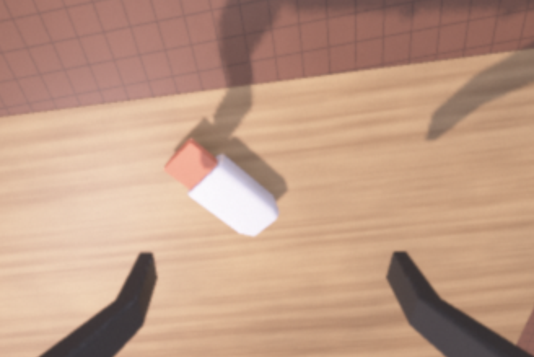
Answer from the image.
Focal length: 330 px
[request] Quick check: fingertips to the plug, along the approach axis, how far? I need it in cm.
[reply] In the pointing direction, the distance still to close between the jaws and the plug is 3.3 centimeters.
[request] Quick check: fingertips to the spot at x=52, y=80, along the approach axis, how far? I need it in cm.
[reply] In the pointing direction, the distance still to close between the jaws and the spot at x=52, y=80 is 4.4 centimeters.
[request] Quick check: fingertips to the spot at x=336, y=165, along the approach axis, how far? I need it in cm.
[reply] In the pointing direction, the distance still to close between the jaws and the spot at x=336, y=165 is 4.6 centimeters.
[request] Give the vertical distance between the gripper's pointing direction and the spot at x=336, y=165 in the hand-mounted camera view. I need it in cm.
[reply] Measured in the wrist cam image, the spot at x=336, y=165's vertical distance from the end effector's aim line is 1.7 centimeters up.
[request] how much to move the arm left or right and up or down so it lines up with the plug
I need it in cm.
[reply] Lining up the fingers on the plug means moving them 1.9 centimeters to the left and 1.2 centimeters up.
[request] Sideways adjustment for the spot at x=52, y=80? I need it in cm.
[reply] Compared with the fingertips, the spot at x=52, y=80 sits off to the side by 8.7 centimeters to the left.
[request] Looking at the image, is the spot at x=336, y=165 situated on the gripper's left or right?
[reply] From the hand's current position, the spot at x=336, y=165 is to the right.
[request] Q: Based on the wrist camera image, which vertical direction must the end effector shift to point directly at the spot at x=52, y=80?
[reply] Judging by the wrist camera, the tool tip reaches alignment with the spot at x=52, y=80 by moving up.
